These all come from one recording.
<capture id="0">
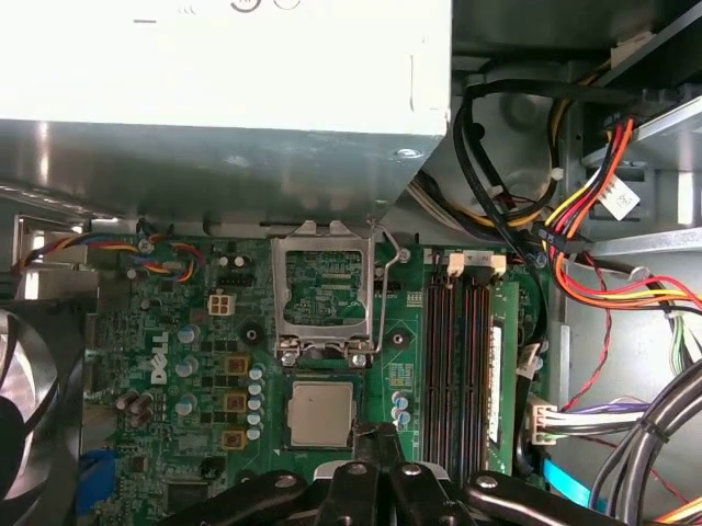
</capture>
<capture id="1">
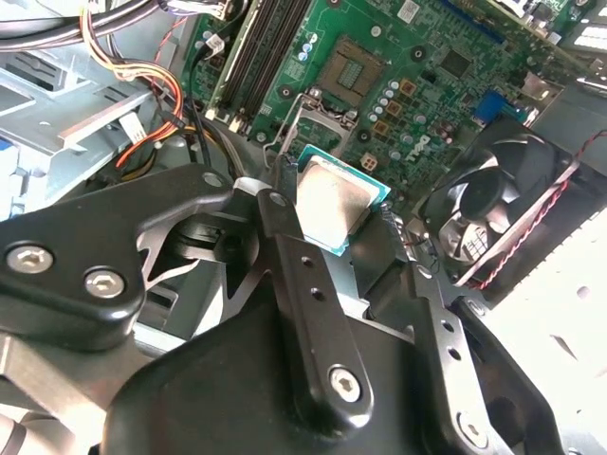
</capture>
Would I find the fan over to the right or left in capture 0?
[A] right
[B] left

B

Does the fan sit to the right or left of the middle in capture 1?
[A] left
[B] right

B

